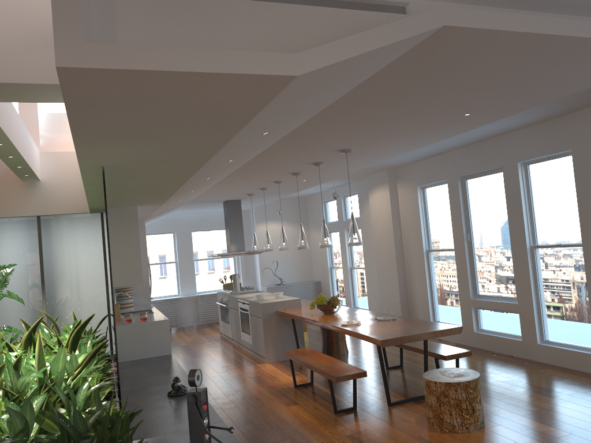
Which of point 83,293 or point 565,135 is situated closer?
point 565,135

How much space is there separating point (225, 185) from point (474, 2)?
5090mm

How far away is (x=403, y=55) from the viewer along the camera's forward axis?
2.65 metres

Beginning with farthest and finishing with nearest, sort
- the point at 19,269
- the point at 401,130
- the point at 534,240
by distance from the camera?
the point at 19,269 > the point at 534,240 > the point at 401,130

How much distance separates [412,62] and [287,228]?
9.29 metres

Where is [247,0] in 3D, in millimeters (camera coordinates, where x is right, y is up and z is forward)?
(-200, 917, 2122)

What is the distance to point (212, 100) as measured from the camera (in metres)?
2.26

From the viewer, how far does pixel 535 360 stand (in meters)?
5.98

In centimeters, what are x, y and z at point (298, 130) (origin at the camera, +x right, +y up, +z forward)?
(3, 74, 415)

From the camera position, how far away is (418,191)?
796 centimetres

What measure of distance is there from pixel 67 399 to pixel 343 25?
9.15ft

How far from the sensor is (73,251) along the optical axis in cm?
674

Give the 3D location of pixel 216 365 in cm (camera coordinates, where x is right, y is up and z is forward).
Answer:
(-113, -204, 726)

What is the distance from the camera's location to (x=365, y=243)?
9.63 metres

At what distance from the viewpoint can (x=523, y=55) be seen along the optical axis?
281 centimetres

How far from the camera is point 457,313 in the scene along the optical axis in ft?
24.2

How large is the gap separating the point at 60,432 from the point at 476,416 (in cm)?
303

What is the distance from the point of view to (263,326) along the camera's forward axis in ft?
23.4

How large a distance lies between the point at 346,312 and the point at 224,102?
4485 millimetres

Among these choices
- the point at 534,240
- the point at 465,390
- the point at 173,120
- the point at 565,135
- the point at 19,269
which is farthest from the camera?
the point at 19,269

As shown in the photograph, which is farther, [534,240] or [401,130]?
[534,240]

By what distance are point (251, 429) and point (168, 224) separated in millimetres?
7623

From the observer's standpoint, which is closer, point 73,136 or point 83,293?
point 73,136
